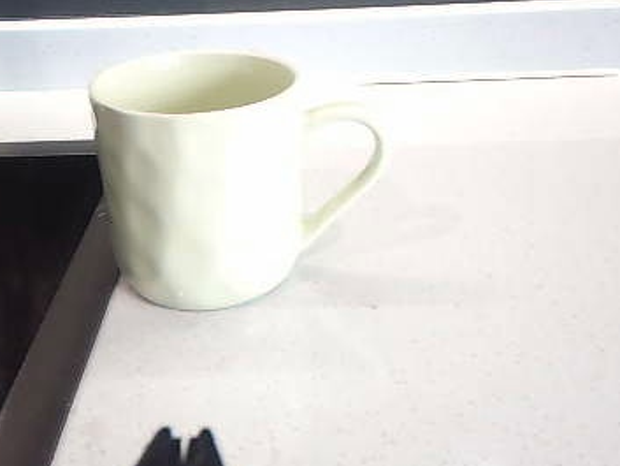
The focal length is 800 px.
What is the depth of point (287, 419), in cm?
27.8
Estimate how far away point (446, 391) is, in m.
0.29
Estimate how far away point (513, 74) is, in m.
0.61
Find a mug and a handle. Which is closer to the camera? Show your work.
Mug: pixel (201, 129), depth ≈ 29.9 cm
Handle: pixel (341, 111), depth ≈ 34.9 cm
Comparison: 29.9 < 34.9
Answer: mug
